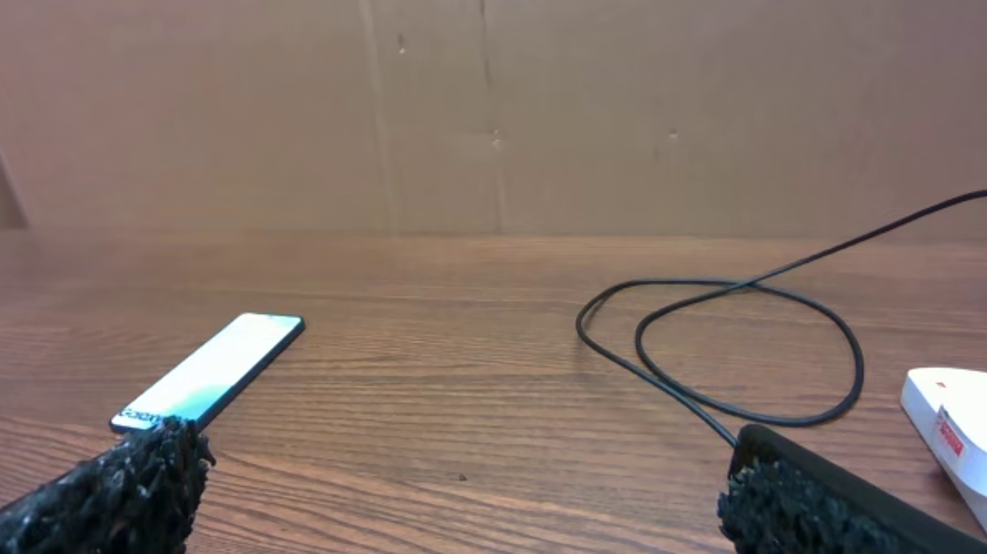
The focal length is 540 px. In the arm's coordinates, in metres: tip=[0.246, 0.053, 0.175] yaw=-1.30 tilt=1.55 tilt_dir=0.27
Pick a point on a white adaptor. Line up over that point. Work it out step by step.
White adaptor: pixel (951, 406)
Spot straight below the gripper: below the picture
Gap right in the picture ≈ 0.232 m
Gap up in the picture ≈ 0.144 m
Picture right, in the arm's axes = (cos(yaw), sin(yaw)) = (cos(-1.30), sin(-1.30)) = (0.267, -0.964)
Picture up, in the arm's axes = (-sin(yaw), cos(yaw)) = (0.964, 0.267)
Move = gap right * picture right + gap up * picture up = 0.232 * (0.267, -0.964) + 0.144 * (0.964, 0.267) = (0.201, -0.185) m
Target = tip + move = (0.246, 0.053) + (0.201, -0.185) = (0.447, -0.132) m
Distance to move = sqrt(0.201^2 + (-0.185)^2) = 0.273 m
Already lined up (within 0.02 m)? 0.273 >= 0.02, so no
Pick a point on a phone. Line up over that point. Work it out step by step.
Phone: pixel (212, 376)
Spot straight below the gripper: below the picture
Gap right in the picture ≈ -0.232 m
Gap up in the picture ≈ 0.280 m
Picture right, in the arm's axes = (cos(yaw), sin(yaw)) = (cos(-1.30), sin(-1.30)) = (0.267, -0.964)
Picture up, in the arm's axes = (-sin(yaw), cos(yaw)) = (0.964, 0.267)
Move = gap right * picture right + gap up * picture up = -0.232 * (0.267, -0.964) + 0.280 * (0.964, 0.267) = (0.208, 0.298) m
Target = tip + move = (0.246, 0.053) + (0.208, 0.298) = (0.454, 0.351) m
Distance to move = sqrt(0.208^2 + 0.298^2) = 0.363 m
Already lined up (within 0.02 m)? 0.363 >= 0.02, so no
